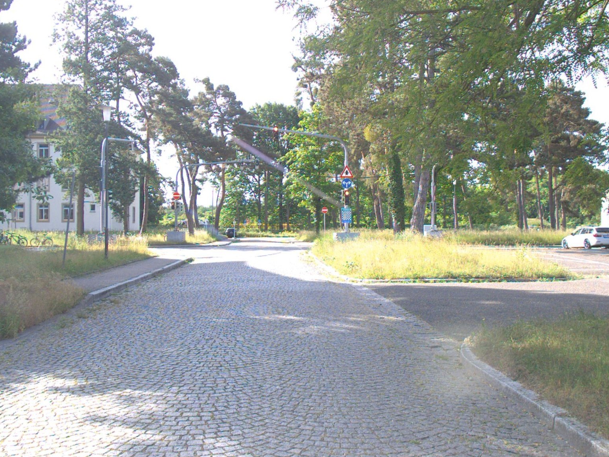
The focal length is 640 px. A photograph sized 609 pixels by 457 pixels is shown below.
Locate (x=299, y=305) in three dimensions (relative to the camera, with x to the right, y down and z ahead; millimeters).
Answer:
(-94, 1424, 12374)

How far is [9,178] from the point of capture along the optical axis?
11429mm

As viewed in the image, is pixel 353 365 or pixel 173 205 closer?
pixel 353 365

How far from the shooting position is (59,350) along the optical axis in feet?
27.6

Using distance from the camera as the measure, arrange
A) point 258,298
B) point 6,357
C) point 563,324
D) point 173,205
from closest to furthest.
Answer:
point 6,357 < point 563,324 < point 258,298 < point 173,205

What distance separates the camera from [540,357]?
659 centimetres

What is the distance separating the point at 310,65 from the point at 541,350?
543 centimetres

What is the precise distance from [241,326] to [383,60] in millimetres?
4296

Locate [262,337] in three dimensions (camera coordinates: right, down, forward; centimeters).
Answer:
(-59, 143, 884)

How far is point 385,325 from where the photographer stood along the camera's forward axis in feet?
34.4

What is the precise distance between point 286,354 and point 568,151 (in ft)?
199

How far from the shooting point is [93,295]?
1357 centimetres

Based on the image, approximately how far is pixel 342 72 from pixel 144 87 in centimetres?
4960

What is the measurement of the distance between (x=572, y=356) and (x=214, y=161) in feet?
172

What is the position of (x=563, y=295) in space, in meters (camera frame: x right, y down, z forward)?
(5.57, 1.37, 13.93)

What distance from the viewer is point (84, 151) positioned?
163 feet

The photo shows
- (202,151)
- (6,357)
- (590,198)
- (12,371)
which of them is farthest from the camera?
(202,151)

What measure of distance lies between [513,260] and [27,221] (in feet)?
225

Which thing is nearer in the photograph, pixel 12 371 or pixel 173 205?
pixel 12 371

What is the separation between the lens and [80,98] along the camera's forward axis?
163 ft

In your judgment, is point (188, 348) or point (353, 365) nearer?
point (353, 365)

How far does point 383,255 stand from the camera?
76.4 feet

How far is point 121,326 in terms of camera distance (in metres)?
10.0
